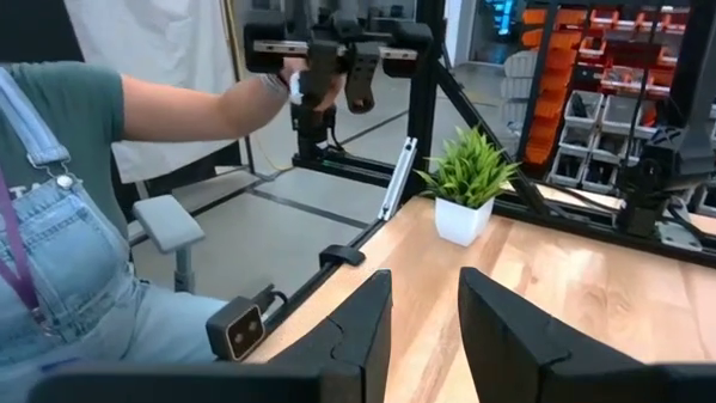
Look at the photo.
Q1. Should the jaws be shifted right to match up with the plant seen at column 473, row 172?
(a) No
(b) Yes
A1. (b)

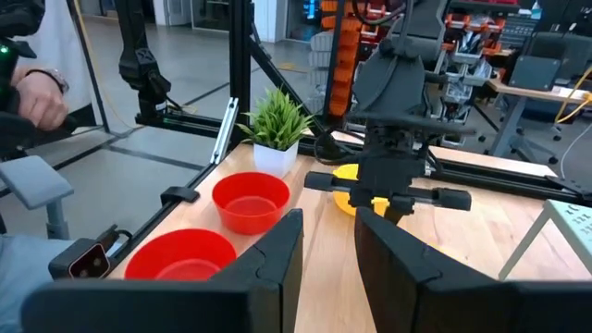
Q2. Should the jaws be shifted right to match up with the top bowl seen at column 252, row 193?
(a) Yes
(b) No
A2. (b)

